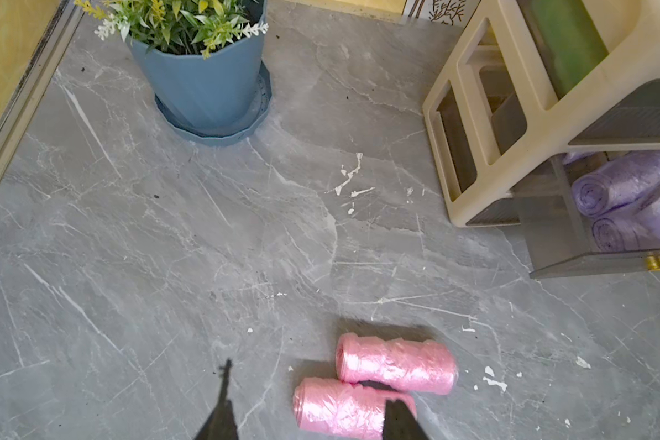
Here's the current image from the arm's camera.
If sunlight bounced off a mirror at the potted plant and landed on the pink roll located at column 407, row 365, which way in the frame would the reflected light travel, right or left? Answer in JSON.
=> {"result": "right"}
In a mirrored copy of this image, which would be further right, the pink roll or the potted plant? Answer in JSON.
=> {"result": "the potted plant"}
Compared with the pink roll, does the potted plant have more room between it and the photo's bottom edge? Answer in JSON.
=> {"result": "yes"}
